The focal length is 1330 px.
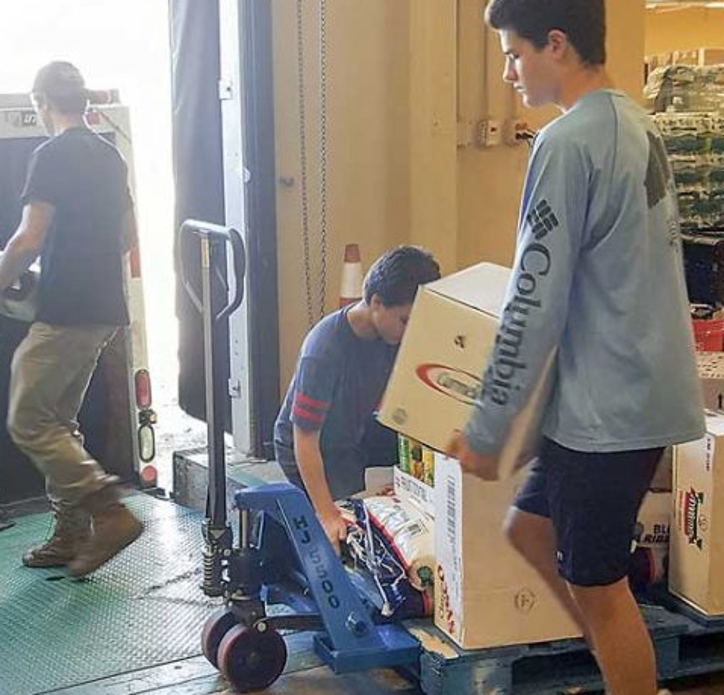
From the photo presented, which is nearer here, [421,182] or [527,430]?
[527,430]

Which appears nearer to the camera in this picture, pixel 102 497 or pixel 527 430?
pixel 527 430

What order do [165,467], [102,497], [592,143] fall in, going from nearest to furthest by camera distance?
[592,143]
[102,497]
[165,467]

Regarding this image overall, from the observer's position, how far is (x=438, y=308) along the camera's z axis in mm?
2981

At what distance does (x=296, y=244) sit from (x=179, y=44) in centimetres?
98

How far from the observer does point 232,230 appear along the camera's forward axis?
353 cm

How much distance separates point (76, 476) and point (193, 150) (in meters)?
1.74

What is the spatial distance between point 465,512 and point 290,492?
1.67 ft

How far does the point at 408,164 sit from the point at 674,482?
226cm

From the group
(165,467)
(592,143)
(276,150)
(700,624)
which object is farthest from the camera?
(165,467)

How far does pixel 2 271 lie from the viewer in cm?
427

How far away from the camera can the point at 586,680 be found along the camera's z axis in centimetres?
333

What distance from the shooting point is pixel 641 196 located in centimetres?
260

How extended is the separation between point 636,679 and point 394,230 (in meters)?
3.02

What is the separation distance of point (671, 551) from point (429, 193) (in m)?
2.23

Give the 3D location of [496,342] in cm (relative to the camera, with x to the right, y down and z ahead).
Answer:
(26, -1, 263)

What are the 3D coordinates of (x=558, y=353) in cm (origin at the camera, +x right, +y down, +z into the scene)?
(40, 1, 271)

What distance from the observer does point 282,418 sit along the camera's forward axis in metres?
3.81

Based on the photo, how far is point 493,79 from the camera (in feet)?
18.3

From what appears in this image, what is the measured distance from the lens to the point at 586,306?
2.65 metres

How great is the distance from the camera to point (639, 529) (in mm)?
3579

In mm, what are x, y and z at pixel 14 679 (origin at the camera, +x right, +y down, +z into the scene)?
(-974, 930, 3661)

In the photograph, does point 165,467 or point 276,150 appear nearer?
point 276,150
